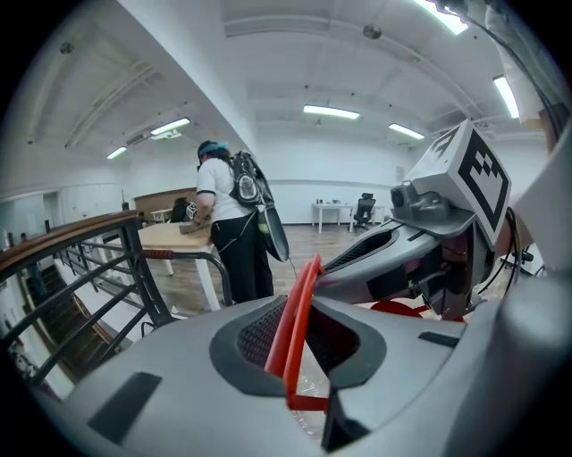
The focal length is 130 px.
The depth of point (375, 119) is 107 inches.
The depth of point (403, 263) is 3 inches.
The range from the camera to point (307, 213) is 166 inches.
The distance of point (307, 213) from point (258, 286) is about 132 inches.
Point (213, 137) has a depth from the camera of 130 inches.
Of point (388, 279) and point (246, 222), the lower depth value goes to point (388, 279).
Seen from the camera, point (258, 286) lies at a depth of 44 inches.
